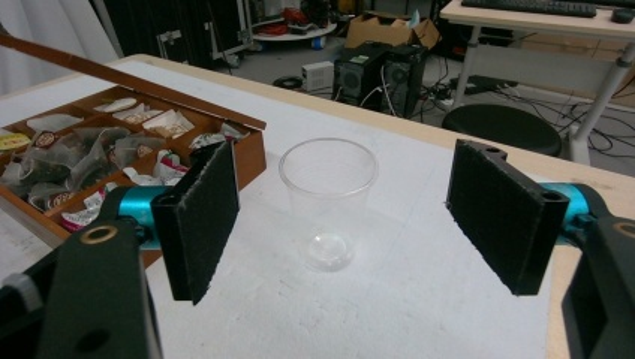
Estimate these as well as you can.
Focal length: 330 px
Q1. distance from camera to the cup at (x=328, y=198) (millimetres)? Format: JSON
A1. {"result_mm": 206}

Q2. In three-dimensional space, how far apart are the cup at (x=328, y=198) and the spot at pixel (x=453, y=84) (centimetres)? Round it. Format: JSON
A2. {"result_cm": 220}

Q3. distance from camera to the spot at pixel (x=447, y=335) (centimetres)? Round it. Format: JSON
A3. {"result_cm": 23}

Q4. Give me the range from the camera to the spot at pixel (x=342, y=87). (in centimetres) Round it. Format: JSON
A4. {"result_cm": 170}

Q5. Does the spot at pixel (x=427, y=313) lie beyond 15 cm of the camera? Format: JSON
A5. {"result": true}

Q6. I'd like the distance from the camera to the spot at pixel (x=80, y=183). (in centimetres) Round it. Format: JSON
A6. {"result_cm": 30}

